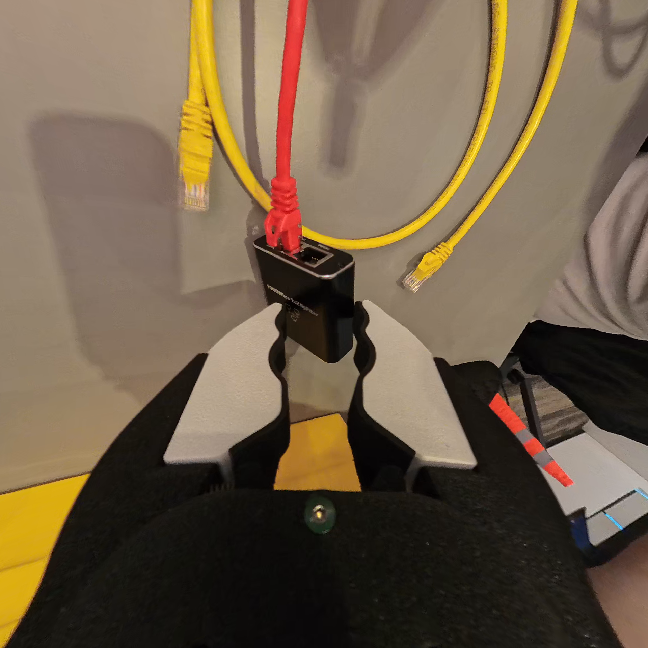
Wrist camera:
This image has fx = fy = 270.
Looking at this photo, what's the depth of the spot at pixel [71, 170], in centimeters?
10.9

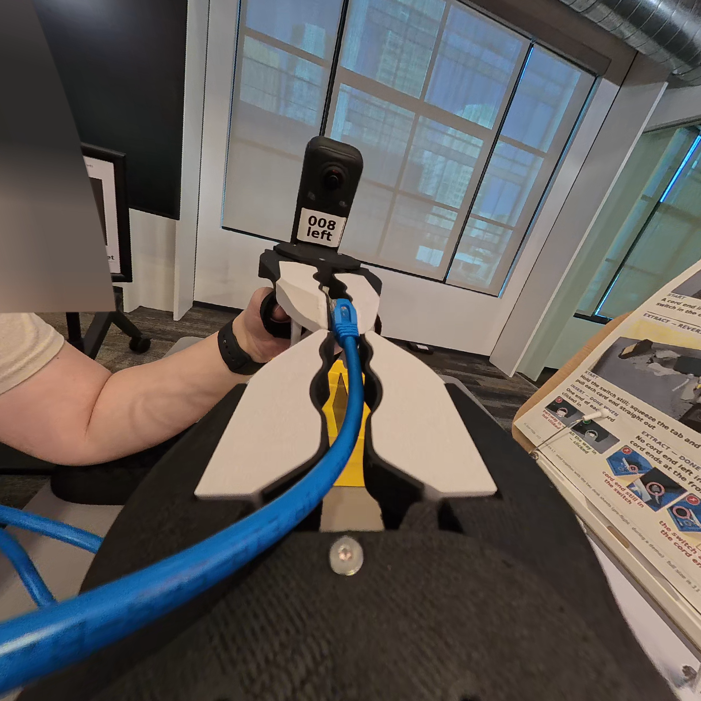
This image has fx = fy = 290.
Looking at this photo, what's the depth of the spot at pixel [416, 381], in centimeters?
9.7

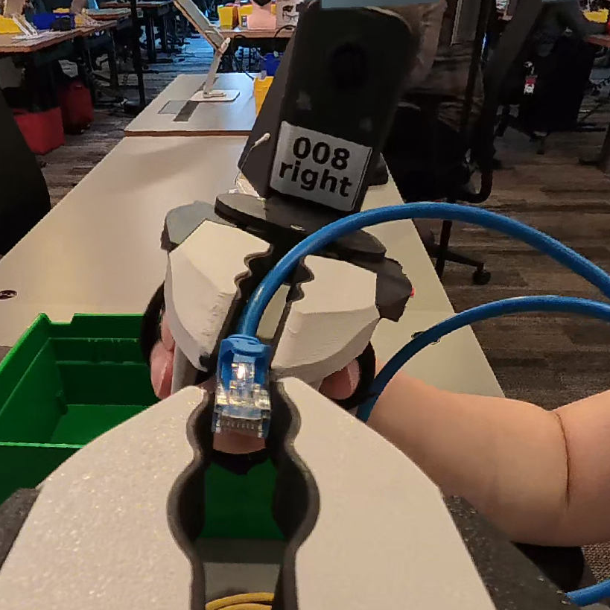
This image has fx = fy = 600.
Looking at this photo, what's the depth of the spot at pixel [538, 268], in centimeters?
289.2

